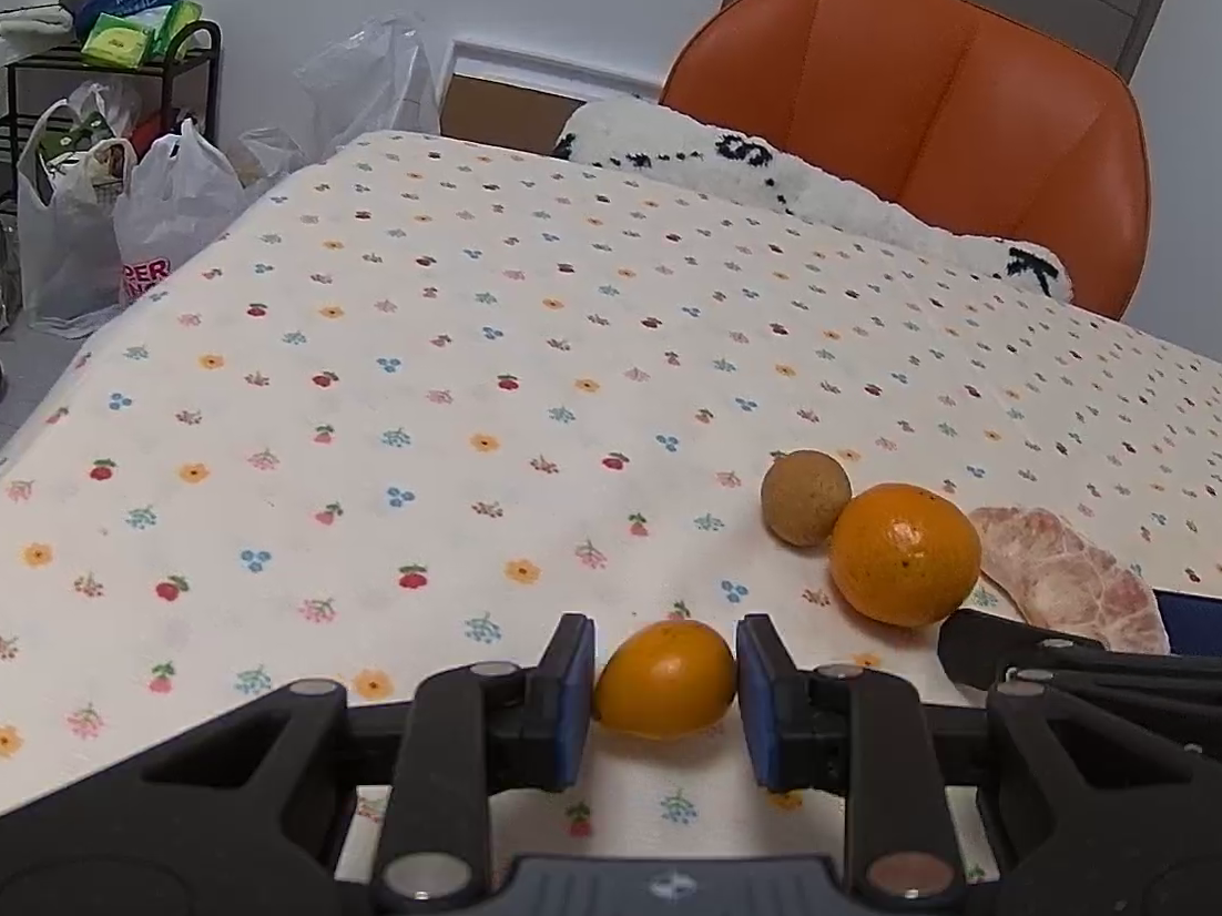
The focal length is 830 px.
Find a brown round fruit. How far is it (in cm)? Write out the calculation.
Location: (804, 490)
Endpoints: (778, 538), (827, 454)
Size in the image = sqrt((827 - 778)**2 + (538 - 454)**2) = 97 px
True size ~ 2.7 cm
Depth = focal length * true size / size in the image = 830 * 2.7 / 97 = 23.1 cm
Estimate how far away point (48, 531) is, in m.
0.155
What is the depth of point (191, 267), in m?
0.254
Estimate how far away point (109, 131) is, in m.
1.178
